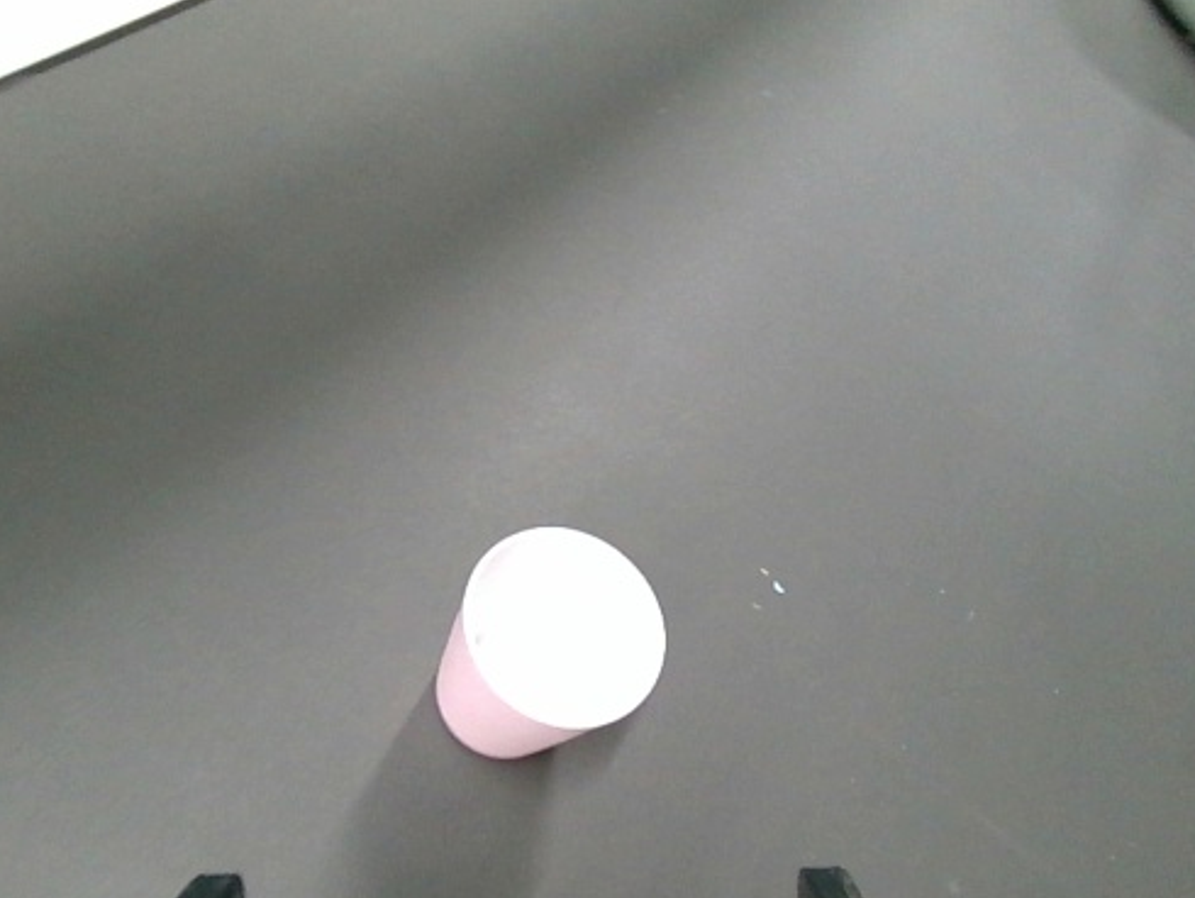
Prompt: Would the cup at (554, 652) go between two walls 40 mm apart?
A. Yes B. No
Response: B.

